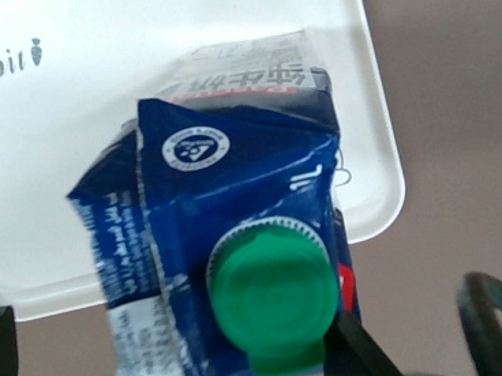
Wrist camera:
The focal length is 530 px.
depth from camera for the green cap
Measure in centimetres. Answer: 12 cm
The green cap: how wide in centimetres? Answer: 3 cm
